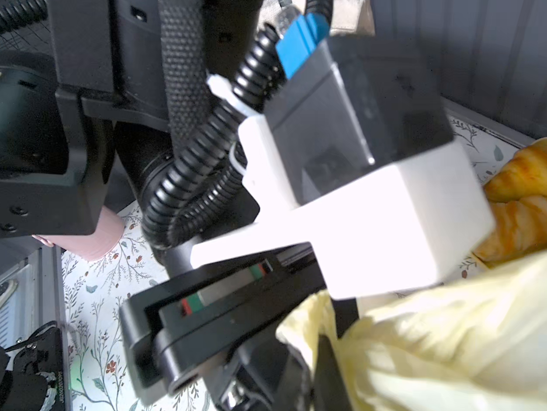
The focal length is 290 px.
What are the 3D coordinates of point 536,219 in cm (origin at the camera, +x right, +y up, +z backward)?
(29.5, -1.6, -29.3)

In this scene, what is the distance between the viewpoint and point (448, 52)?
1.477 feet

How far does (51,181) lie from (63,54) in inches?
1.96

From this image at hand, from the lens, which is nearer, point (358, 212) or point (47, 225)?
point (358, 212)

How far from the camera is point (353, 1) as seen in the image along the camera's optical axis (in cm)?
27.3

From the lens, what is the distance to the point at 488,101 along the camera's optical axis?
43.8 centimetres

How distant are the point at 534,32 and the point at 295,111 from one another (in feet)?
1.507

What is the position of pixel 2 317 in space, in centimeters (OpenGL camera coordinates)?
(-47.4, -18.4, -61.0)

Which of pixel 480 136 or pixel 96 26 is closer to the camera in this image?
pixel 96 26

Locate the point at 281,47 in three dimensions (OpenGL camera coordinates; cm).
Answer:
(0.2, 4.0, -7.6)

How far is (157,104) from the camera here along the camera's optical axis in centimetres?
12.5

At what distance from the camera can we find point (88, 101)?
0.408 ft

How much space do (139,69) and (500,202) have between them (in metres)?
0.416

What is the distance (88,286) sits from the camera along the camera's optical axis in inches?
22.63

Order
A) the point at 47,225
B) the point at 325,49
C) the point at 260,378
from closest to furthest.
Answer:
the point at 325,49 → the point at 260,378 → the point at 47,225

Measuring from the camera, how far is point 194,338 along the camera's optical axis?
0.096m

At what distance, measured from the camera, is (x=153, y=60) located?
0.113m

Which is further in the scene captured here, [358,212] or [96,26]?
[96,26]

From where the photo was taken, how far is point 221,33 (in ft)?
0.357

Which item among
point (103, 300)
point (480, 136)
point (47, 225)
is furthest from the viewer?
point (103, 300)

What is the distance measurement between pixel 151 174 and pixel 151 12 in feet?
0.231

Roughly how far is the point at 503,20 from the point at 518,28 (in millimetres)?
23

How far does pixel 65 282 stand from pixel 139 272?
159 millimetres
